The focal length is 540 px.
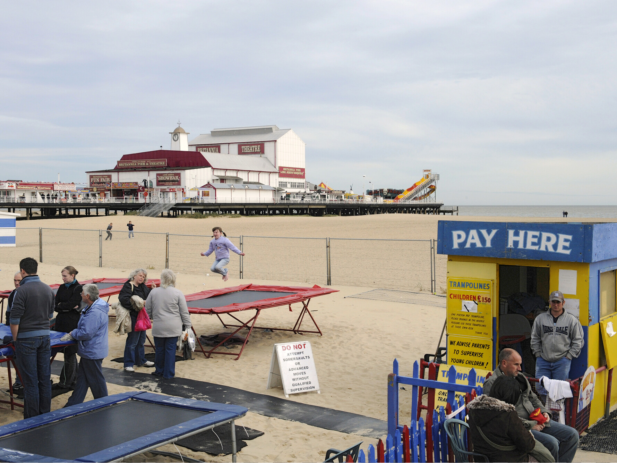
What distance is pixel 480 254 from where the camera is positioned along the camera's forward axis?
22.4 feet

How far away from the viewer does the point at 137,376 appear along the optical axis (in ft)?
26.9

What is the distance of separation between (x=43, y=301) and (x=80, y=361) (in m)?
0.97

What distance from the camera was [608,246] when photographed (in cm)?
647

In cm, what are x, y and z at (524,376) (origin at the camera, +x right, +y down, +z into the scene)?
(196, 131, 494)

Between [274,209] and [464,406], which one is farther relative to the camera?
[274,209]

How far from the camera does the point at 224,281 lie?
16.6 metres

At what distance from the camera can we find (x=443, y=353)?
8218 mm

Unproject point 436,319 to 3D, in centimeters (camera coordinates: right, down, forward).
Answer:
(292, 200, 1241)

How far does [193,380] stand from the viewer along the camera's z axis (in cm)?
807

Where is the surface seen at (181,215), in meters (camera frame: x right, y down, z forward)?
(-14.49, -1.83, 61.23)

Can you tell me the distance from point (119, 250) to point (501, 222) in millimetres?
25220

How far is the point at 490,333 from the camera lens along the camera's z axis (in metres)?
6.81

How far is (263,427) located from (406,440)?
2.48 m

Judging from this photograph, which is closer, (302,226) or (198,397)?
(198,397)

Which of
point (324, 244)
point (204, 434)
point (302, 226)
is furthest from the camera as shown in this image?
point (302, 226)

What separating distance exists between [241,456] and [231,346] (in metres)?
4.85

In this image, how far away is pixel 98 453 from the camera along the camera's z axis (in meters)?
4.22

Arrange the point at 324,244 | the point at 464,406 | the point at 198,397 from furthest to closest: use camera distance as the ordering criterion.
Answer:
the point at 324,244 > the point at 198,397 > the point at 464,406

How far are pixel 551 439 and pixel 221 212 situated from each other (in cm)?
6192

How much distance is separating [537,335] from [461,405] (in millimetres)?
1606

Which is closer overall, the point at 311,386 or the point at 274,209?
the point at 311,386

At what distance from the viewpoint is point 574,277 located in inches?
246
